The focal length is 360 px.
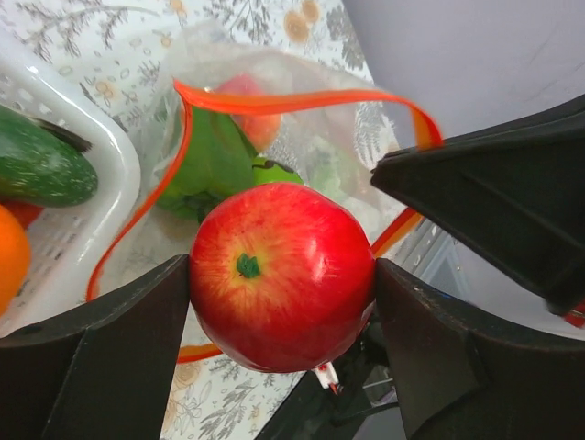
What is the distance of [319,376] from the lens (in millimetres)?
429

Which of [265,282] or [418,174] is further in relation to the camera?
[418,174]

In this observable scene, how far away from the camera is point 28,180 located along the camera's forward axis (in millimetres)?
174

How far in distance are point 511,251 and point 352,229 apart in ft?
0.217

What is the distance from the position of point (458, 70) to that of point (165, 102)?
39.7 cm

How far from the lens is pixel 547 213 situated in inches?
5.32

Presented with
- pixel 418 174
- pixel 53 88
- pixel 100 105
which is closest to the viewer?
pixel 418 174

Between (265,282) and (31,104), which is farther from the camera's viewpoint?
(31,104)

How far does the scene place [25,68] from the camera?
173 millimetres

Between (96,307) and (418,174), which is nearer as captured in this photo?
(96,307)

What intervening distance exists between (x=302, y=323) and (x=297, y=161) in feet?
1.072

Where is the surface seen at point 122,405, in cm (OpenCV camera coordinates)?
(-4.1, 4.4, 8.4)

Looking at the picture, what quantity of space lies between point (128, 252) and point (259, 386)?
0.196 meters

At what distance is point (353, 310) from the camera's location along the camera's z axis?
130 millimetres

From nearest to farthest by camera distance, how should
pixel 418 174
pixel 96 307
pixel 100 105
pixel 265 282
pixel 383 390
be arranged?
pixel 96 307 < pixel 265 282 < pixel 418 174 < pixel 100 105 < pixel 383 390

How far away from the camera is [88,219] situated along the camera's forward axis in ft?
0.638

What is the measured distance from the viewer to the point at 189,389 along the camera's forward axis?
326mm

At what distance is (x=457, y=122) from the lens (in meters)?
0.536

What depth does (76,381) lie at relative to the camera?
0.214 feet

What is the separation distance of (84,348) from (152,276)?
48mm

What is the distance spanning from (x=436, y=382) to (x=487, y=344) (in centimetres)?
2.7

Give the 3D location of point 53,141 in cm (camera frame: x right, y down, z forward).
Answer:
(-12.4, -4.1, 18.2)

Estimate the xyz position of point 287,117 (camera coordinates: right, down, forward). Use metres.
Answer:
(-0.006, -0.120, 0.421)
